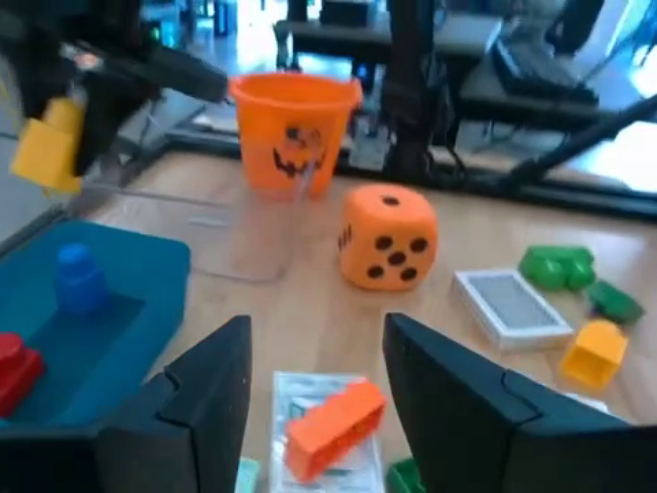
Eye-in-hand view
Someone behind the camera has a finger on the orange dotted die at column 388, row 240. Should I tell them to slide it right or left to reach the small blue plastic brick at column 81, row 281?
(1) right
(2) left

(2)

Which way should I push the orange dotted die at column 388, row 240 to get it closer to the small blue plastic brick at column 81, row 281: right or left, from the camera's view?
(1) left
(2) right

(1)

